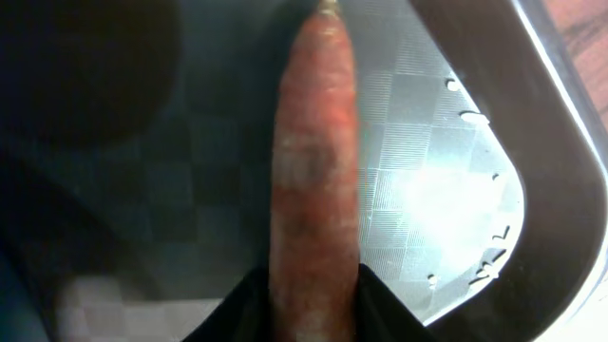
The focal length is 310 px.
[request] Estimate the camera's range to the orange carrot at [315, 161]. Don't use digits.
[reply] three inches
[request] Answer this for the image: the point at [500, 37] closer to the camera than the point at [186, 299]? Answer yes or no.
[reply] yes
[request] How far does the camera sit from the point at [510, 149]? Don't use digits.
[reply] three inches
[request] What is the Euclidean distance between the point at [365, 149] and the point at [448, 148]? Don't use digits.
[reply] one inch
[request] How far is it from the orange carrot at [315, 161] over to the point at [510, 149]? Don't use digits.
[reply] two inches
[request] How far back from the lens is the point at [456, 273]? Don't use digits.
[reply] four inches
